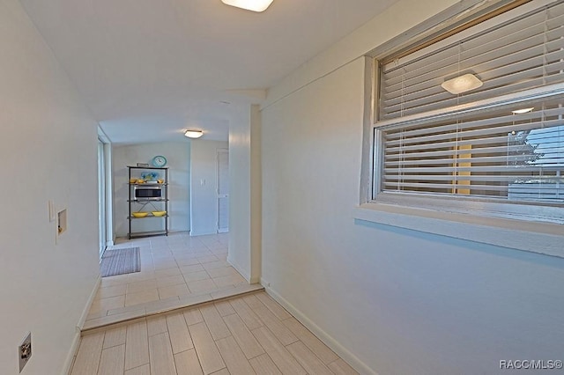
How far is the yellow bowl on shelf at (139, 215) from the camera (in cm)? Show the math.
Edge pixels: (131, 214), (148, 214)
True size: about 37.8 cm
Size in pixels = 148 - 131 = 17 px
Focal length: about 260 px
Distance from the camera = focal length * true size / size in pixels = 260 * 37.8 / 17 = 578.1 cm
